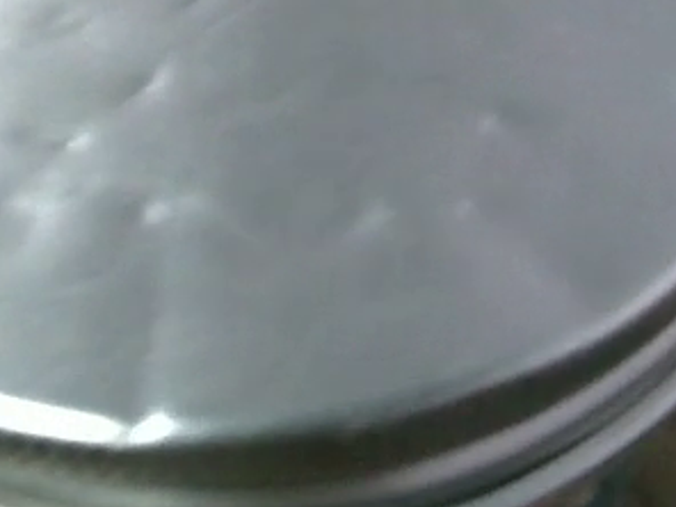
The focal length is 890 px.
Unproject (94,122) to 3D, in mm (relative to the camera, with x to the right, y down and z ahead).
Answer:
(-15, -8, 55)

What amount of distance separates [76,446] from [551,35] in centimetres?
4.2

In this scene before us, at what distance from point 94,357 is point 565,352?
23mm

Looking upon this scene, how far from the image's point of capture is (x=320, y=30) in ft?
0.20

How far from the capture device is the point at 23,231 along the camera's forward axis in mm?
49

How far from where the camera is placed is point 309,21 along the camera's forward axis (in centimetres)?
6.3

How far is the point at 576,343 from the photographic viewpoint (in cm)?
4.6

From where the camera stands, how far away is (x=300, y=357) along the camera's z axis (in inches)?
1.78

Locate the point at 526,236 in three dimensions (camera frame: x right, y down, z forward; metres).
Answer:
(0.011, -0.001, 0.051)

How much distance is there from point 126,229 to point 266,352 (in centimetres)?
1.1

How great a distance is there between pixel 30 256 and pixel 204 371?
1.2 cm

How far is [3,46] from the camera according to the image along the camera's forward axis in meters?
0.06

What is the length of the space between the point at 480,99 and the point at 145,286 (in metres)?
0.03

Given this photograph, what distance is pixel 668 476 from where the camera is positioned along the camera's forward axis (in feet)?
0.37

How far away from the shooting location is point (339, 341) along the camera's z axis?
4.6 cm

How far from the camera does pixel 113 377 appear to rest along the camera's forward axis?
4.4cm

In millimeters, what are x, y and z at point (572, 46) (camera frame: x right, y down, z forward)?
(16, -14, 61)

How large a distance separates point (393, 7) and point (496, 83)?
1.1 cm
